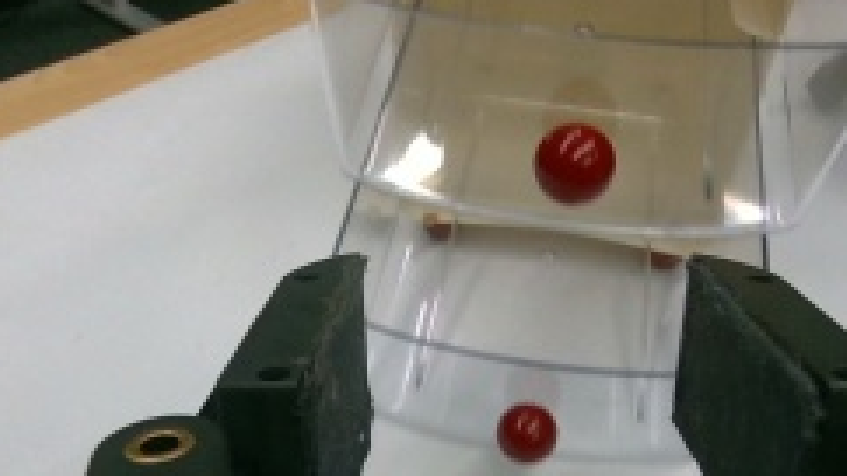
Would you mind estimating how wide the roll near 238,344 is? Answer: roll not found
